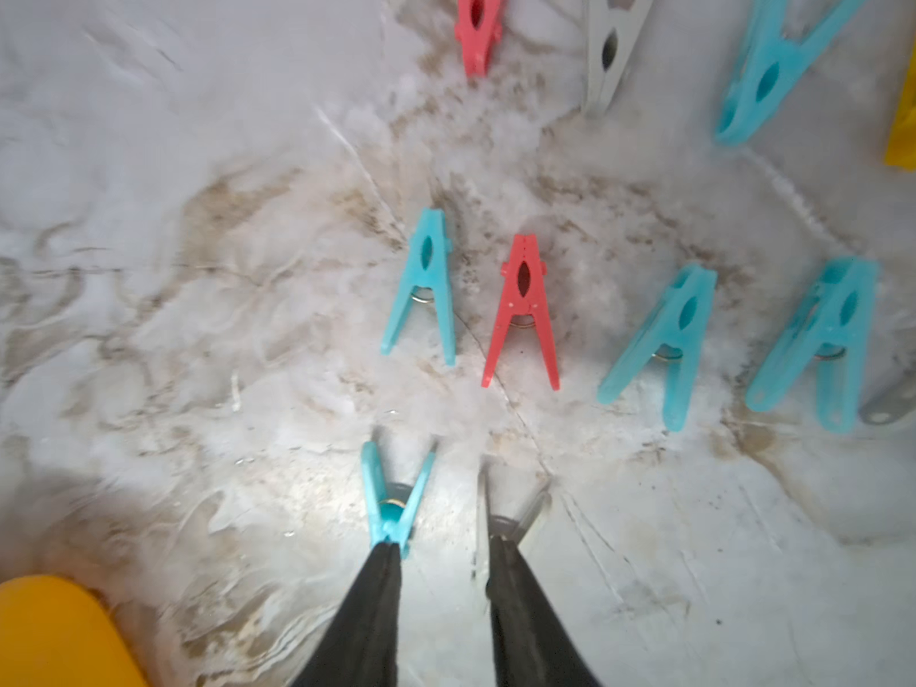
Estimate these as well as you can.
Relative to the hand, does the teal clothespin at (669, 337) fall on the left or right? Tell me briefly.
Relative to the gripper, the teal clothespin at (669, 337) is on the right.
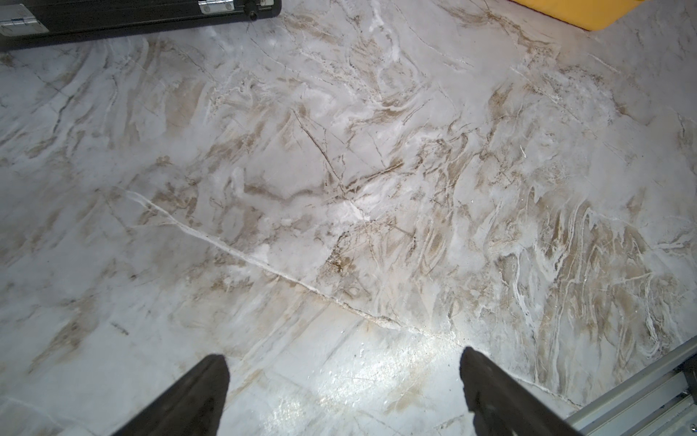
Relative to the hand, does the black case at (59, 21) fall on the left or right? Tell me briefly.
Relative to the gripper, the black case at (59, 21) is on the left.
